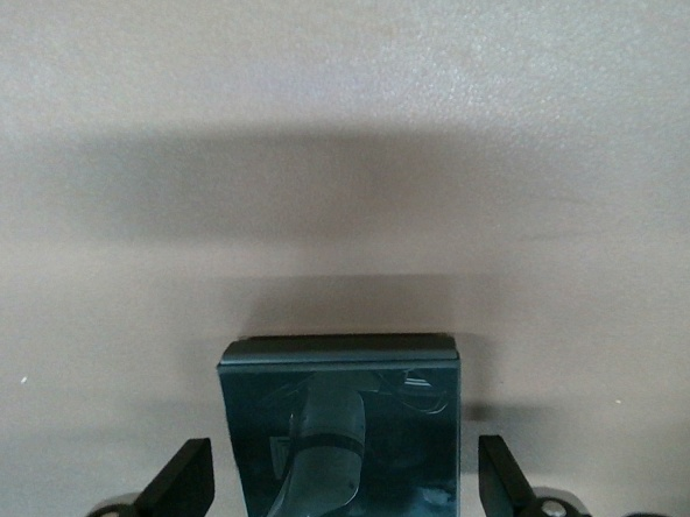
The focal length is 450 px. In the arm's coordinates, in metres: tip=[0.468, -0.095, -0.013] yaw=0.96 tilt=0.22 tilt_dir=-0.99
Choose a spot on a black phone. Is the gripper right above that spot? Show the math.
Black phone: pixel (338, 443)
Spot straight below the gripper: (346, 445)
Error right in the picture ≈ 0.003 m
Error up in the picture ≈ 0.023 m
Picture right, in the arm's axes = (cos(yaw), sin(yaw)) = (cos(0.96), sin(0.96)) = (0.574, 0.819)
Picture up, in the arm's axes = (-sin(yaw), cos(yaw)) = (-0.819, 0.574)
Move = error right × picture right + error up × picture up = 0.003 × (0.574, 0.819) + 0.023 × (-0.819, 0.574) = (-0.017, 0.016) m
New position = tip + move = (0.468, -0.095) + (-0.017, 0.016) = (0.451, -0.079) m
Distance to move = √((-0.017)² + 0.016²) = 0.023 m
Lined up (within 0.02 m)? 0.023 ≥ 0.02, so no
